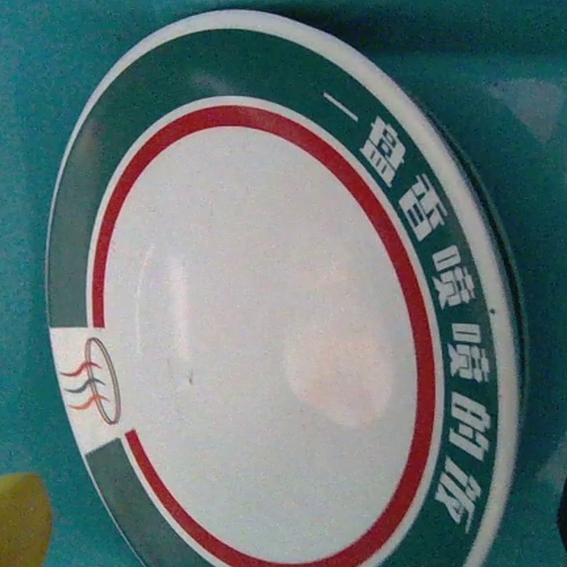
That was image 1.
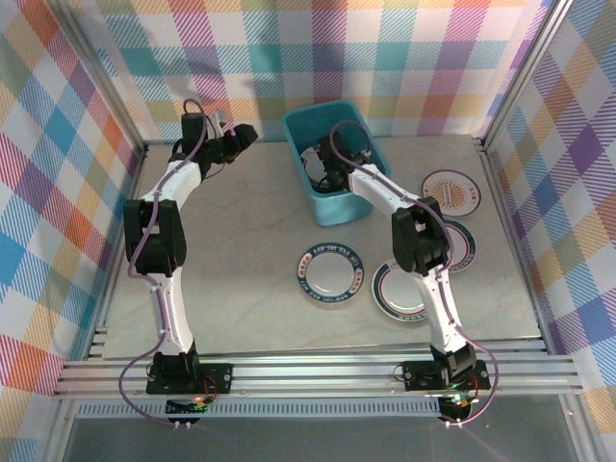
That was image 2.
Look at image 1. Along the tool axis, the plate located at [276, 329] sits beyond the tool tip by 6.6 cm.
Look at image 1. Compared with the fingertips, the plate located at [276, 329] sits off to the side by 0.8 cm left.
